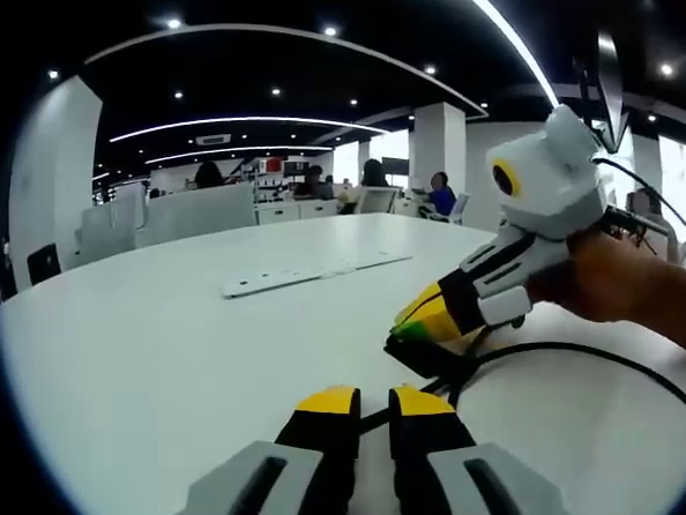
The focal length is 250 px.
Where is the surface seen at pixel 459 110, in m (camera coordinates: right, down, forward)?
(2.157, -2.923, 3.714)

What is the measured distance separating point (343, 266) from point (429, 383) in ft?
0.817

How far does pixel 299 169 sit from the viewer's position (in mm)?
5195

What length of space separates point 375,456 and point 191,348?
170 millimetres

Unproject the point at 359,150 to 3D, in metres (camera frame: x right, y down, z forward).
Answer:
(0.409, -2.963, 6.291)

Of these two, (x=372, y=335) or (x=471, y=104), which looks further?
(x=471, y=104)

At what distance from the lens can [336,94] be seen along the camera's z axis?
154.02 inches

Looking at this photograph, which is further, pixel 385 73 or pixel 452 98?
pixel 452 98

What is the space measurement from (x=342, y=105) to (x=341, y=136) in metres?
1.677

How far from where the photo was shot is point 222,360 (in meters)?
0.158

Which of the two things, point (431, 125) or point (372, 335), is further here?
point (431, 125)

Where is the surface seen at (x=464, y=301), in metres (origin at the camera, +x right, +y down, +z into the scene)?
(0.074, 0.027, 0.134)

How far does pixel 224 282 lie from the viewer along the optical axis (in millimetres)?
316

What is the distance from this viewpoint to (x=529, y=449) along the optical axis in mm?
65

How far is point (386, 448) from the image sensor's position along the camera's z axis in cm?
9.0

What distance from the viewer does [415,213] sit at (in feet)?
10.324

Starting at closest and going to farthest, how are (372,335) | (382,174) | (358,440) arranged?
1. (358,440)
2. (372,335)
3. (382,174)

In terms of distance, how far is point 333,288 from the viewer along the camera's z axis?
292 millimetres

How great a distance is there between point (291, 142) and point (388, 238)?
6.772m

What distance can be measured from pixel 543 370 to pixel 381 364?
0.407 ft

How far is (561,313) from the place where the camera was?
18.2 cm

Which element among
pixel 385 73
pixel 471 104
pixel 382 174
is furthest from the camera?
pixel 471 104

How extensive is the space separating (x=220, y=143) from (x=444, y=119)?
18.024ft
